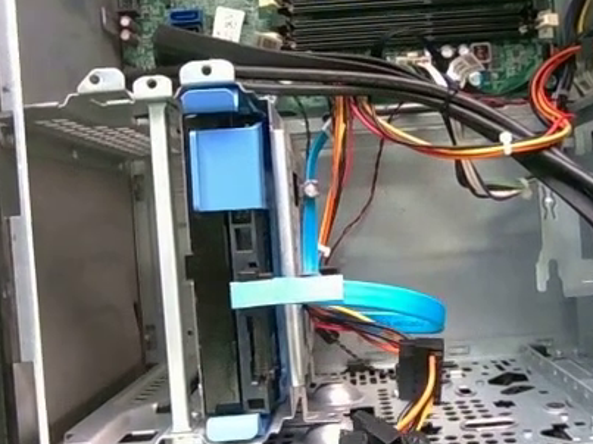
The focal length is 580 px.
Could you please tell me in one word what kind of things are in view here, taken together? Electronics
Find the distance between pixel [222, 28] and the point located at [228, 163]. about 9.9 centimetres
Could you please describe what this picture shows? It shows the inside of an open metal computer case, with a blue drive bracket, several cables and part of a green circuit board.
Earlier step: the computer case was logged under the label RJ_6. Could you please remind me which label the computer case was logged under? It was RJ_6.
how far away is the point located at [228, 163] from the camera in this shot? about 19.0 centimetres
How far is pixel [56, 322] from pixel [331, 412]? about 12.0 centimetres
